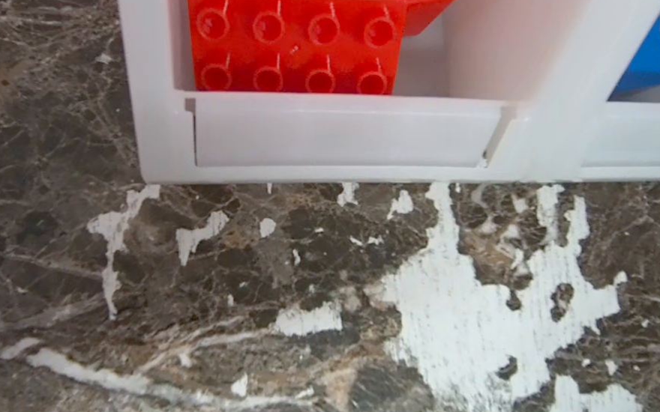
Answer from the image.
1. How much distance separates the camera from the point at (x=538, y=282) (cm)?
20.3 cm
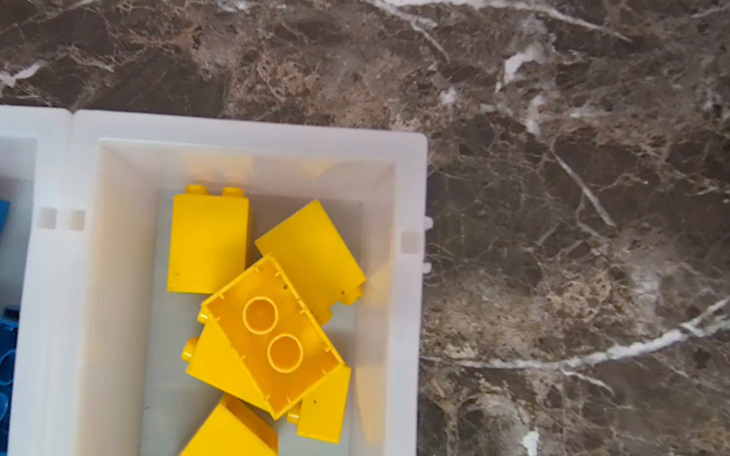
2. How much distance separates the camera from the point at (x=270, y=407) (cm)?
19.5 cm
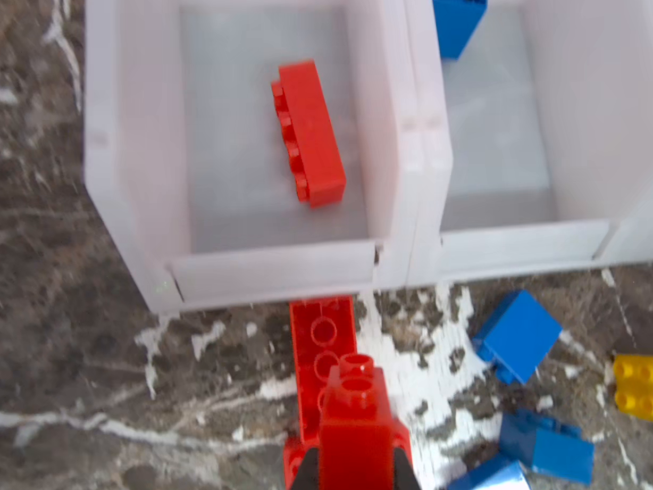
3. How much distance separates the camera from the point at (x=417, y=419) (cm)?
19.5 cm
